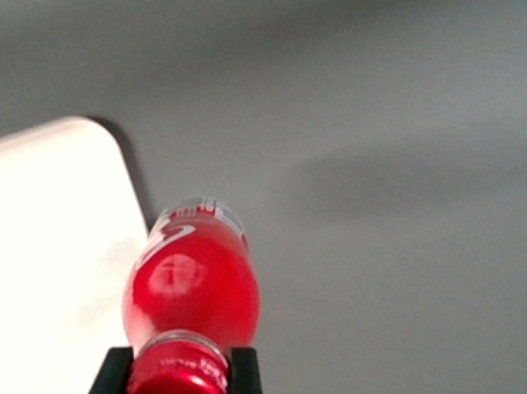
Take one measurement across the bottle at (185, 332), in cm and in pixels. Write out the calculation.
Physical span ≈ 4.1 cm
Edge pixels: (127, 332), (254, 332)
Span in pixels = 254 - 127 = 127 px
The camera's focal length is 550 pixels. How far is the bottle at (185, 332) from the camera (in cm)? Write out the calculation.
Distance = focal length * physical span / span in pixels = 550 * 4.1 / 127 = 17.8 cm
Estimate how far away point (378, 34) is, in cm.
40.3
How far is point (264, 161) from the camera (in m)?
0.424
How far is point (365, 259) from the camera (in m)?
0.434
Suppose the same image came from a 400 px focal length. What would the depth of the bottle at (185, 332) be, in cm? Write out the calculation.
Distance = focal length * physical span / span in pixels = 400 * 4.1 / 127 = 12.9 cm
